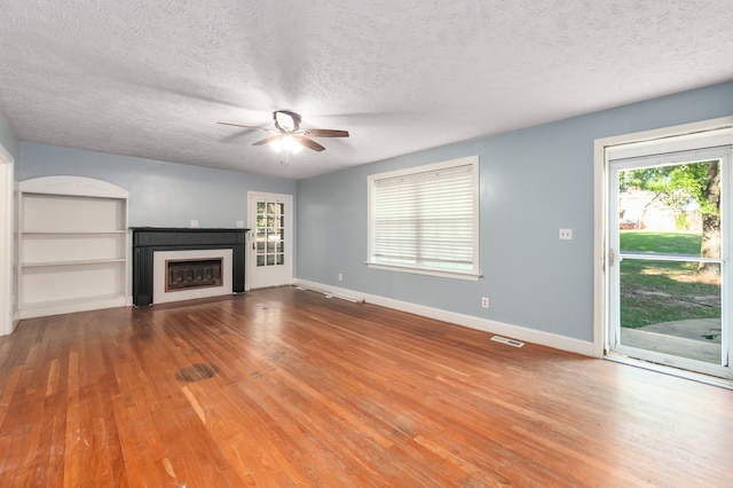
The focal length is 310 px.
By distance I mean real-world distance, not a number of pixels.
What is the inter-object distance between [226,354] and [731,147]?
4.77 m

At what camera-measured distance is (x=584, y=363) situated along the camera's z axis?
2.93 meters

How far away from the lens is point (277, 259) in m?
7.02

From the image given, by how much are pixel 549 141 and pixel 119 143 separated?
5427 mm

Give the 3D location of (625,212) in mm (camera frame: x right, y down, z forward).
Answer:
(2644, -321, 3207)

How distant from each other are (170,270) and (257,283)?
1.68m

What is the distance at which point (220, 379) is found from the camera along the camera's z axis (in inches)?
101

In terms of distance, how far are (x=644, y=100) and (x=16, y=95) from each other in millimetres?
5587

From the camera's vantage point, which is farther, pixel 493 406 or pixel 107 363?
pixel 107 363

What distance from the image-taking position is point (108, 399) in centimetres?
224

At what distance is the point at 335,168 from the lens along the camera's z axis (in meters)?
5.88

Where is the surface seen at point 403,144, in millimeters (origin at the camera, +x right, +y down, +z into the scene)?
(507, -1349, 4285)

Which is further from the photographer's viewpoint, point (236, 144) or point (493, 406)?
point (236, 144)

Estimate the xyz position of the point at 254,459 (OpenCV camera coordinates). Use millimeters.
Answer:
(-589, 1138, 1659)

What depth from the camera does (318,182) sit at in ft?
21.6

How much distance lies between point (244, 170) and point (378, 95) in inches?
164

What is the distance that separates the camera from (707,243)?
2.76 meters

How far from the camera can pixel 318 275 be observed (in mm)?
6602

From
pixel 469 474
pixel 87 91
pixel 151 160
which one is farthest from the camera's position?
pixel 151 160

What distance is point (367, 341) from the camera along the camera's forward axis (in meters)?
3.47

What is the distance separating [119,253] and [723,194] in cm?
750

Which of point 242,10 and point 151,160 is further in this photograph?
point 151,160

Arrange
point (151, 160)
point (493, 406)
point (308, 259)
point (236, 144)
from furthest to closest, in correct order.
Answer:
point (308, 259), point (151, 160), point (236, 144), point (493, 406)
